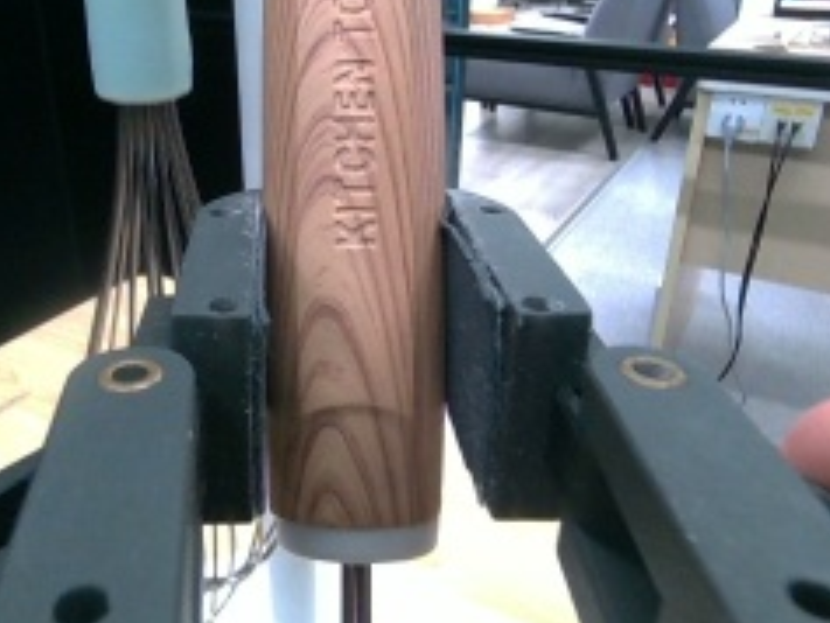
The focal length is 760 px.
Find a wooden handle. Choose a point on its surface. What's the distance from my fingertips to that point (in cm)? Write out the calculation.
Where the fingertips would meet: pixel (366, 278), depth ≈ 11.2 cm
Wooden handle: pixel (351, 190), depth ≈ 9.2 cm
Forward = object depth − fingertip depth = 9.2 − 11.2 = -2.0 cm
Right of the fingertips ≈ -0.3 cm
Down from the fingertips ≈ -1.2 cm
Distance = √(forward² + right² + down²) = √((-2.0)² + (-0.3)² + (-1.2)²) = 2.4 cm
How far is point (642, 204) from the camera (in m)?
2.603
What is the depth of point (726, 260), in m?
1.449
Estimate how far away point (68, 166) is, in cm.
139.3
